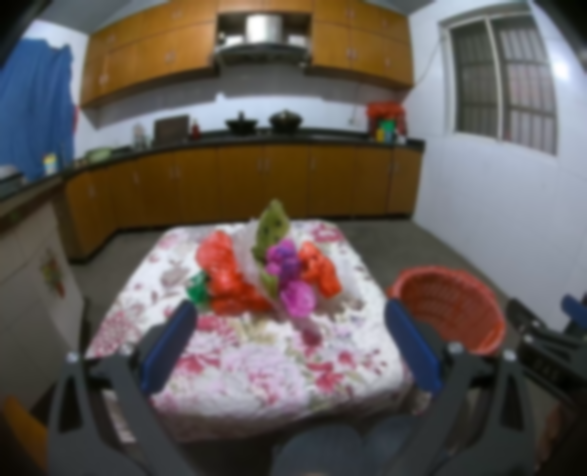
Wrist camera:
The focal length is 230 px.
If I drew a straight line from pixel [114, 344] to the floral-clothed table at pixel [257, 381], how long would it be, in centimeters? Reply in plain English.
Straight-line distance, pixel [114, 344] to the floral-clothed table at pixel [257, 381]: 25 centimetres.
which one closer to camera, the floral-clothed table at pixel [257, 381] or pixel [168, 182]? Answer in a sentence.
Of the floral-clothed table at pixel [257, 381] and pixel [168, 182], the one in front from the camera's view is the floral-clothed table at pixel [257, 381].
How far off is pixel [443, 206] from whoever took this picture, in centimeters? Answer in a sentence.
From the viewpoint of this photo, pixel [443, 206] is 168 centimetres away.
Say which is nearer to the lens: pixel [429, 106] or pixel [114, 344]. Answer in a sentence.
Of pixel [429, 106] and pixel [114, 344], nearest the camera position is pixel [114, 344].
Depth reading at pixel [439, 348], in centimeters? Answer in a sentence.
The camera sees pixel [439, 348] at a depth of 7 centimetres.
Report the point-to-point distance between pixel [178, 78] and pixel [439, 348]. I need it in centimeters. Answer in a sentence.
A straight line from pixel [178, 78] to pixel [439, 348] would be 249 centimetres long.
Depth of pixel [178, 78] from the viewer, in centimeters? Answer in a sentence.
From the lens, pixel [178, 78] is about 157 centimetres away.
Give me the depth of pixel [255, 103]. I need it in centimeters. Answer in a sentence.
From the look of it, pixel [255, 103] is 197 centimetres from the camera.
